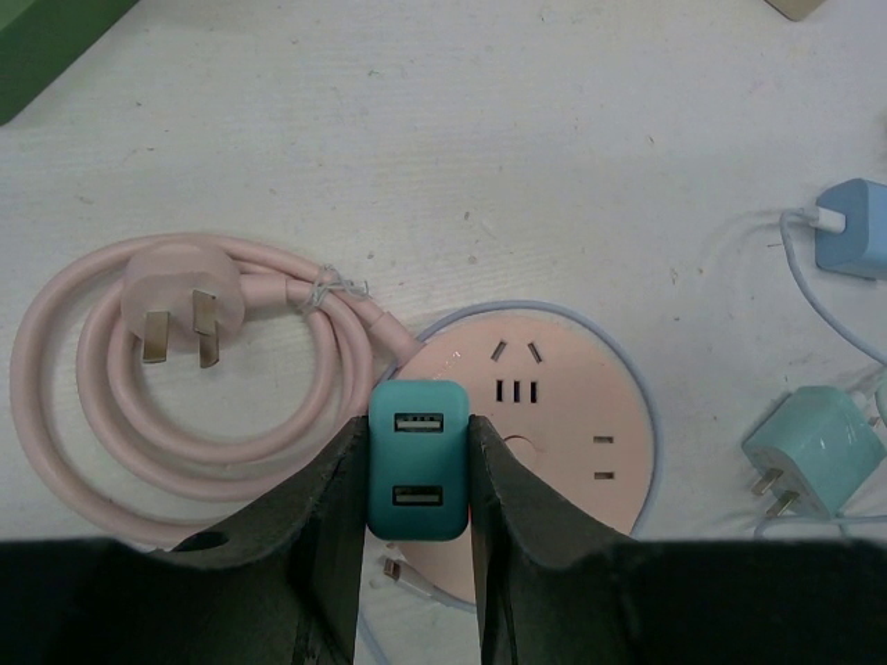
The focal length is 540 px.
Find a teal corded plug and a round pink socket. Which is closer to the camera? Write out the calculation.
Teal corded plug: pixel (417, 502), depth ≈ 13.2 cm
Round pink socket: pixel (559, 395), depth ≈ 19.4 cm
Comparison: 13.2 < 19.4
Closer: teal corded plug
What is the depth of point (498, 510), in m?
0.09
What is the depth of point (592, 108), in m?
0.25
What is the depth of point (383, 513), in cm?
13.1
